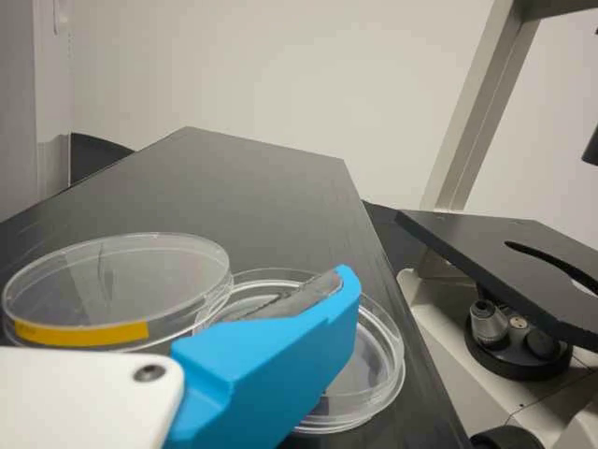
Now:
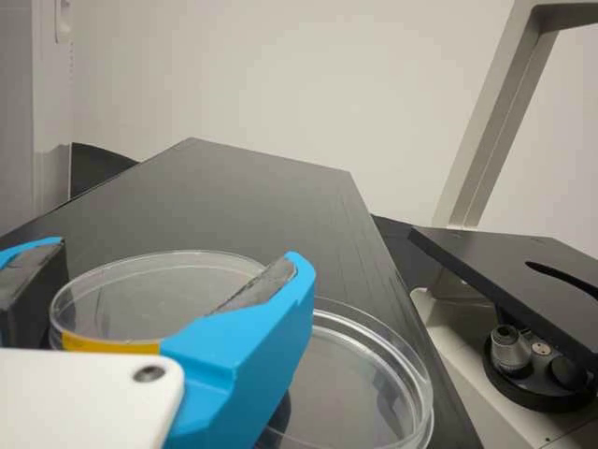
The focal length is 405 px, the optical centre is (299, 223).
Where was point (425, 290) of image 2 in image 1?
[412, 270]
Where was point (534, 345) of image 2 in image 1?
[512, 320]
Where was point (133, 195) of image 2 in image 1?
[131, 181]
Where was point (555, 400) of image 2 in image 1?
[530, 369]
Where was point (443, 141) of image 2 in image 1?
[437, 129]
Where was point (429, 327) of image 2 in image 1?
[414, 305]
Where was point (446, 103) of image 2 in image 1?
[440, 91]
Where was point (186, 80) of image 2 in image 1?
[182, 70]
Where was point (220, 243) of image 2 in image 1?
[215, 225]
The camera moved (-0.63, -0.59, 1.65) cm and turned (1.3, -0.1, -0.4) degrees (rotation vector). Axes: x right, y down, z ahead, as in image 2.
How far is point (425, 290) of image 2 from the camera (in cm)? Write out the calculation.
Same point in image 1: (412, 270)
Lens distortion: small
Corrected for the turn = (412, 270) rotated by (-1.3, 0.1, 0.4) degrees = (413, 280)
Shift in x = 413 - 425 = -12 px
Pixels from centre = 413 - 299 = 114 px
Depth = (focal length · move right - pixels from centre · move ahead) / shift = (405 · (-0.63) - 114 · 1.65) / (-12) = (-255.15 - 188.1) / (-12) = -443.25 / (-12) = 36.9 cm
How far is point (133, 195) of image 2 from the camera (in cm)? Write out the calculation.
Same point in image 1: (131, 181)
Lens distortion: small
Corrected for the turn = (131, 181) rotated by (-1.3, 0.1, 0.4) degrees = (132, 189)
Shift in y = 189 - 195 = -6 px, too small to triangulate
Depth by eye ≈ 33.6 cm
